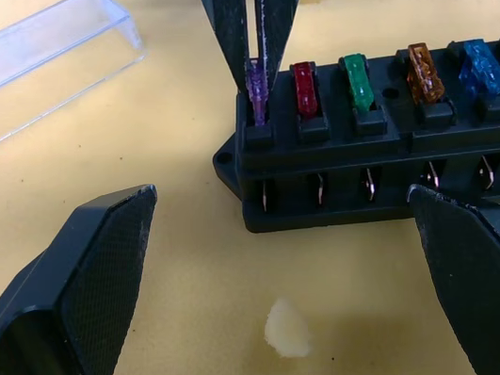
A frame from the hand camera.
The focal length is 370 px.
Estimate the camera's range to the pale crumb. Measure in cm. Depth: 9.9 cm.
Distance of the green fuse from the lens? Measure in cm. The depth is 10.2 cm.
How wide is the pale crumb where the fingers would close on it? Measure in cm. It's about 1.4 cm across.
